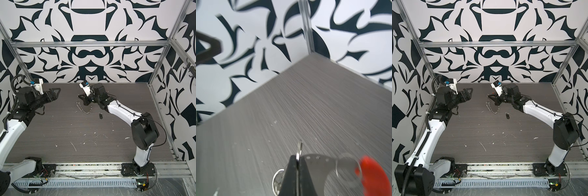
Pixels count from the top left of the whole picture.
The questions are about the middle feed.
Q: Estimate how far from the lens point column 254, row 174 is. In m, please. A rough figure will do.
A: approx. 0.32 metres
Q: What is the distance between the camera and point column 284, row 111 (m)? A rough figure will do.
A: approx. 0.43 metres
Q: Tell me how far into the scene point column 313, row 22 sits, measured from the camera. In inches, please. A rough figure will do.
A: approx. 23 inches
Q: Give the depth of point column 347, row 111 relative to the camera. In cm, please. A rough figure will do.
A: approx. 35 centimetres
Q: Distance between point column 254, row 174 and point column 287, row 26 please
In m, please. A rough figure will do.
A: approx. 0.61 metres
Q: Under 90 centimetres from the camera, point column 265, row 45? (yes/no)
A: yes
